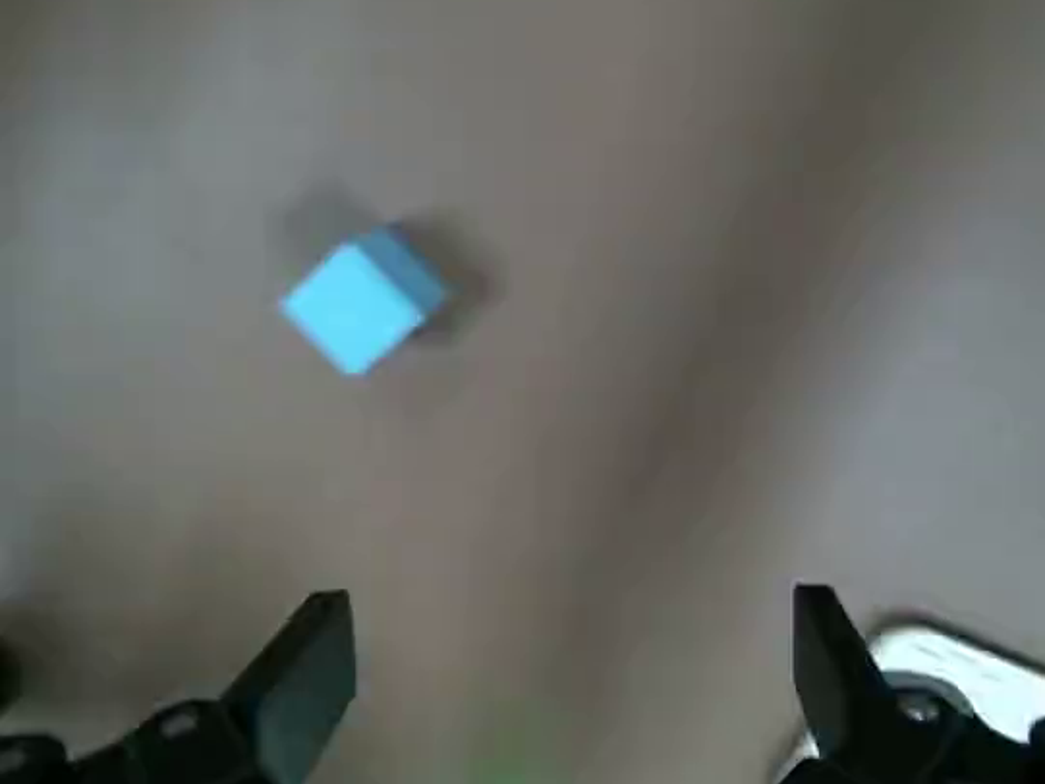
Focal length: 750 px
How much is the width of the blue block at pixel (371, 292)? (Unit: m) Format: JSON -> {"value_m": 0.081}
